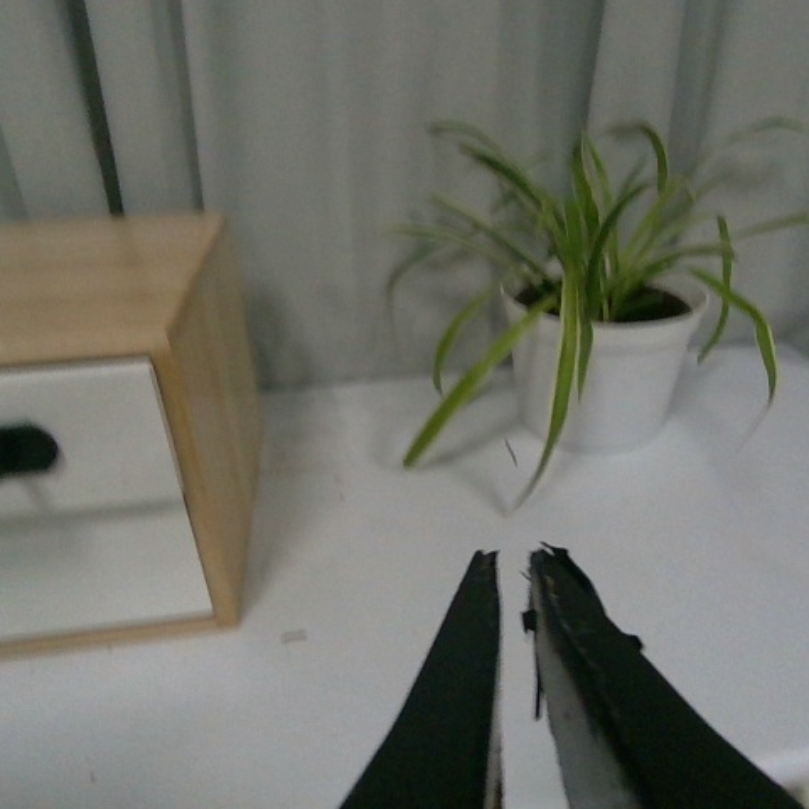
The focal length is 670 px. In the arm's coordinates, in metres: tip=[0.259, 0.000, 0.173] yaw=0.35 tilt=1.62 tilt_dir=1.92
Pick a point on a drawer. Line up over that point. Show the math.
Drawer: pixel (80, 546)
Spot straight below the gripper: below the picture
Offset right in the picture ≈ -0.207 m
Offset up in the picture ≈ 0.223 m
Picture right, in the arm's axes = (cos(yaw), sin(yaw)) = (cos(0.35), sin(0.35)) = (0.939, 0.343)
Picture up, in the arm's axes = (-sin(yaw), cos(yaw)) = (-0.343, 0.939)
Move = offset right · picture right + offset up · picture up = -0.207 · (0.939, 0.343) + 0.223 · (-0.343, 0.939) = (-0.271, 0.138) m
Target = tip + move = (0.259, 0.000) + (-0.271, 0.138) = (-0.012, 0.138) m
Distance to move = √((-0.271)² + 0.138²) = 0.304 m
Lined up to begin with (within 0.02 m)? 0.304 ≥ 0.02, so no
